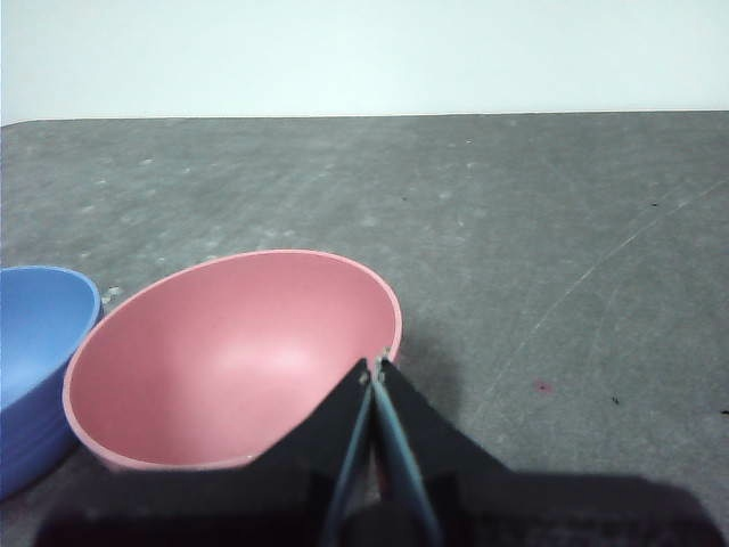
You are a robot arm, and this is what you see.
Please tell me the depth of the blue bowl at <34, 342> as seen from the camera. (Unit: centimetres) 31.9 centimetres
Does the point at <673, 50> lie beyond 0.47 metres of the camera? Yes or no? Yes
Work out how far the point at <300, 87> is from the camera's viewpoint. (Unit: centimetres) 77.9 centimetres
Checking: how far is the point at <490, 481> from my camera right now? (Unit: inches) 2.2 inches
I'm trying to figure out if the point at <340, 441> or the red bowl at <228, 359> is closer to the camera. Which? The point at <340, 441>
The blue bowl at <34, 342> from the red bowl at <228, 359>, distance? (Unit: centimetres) 13.4 centimetres
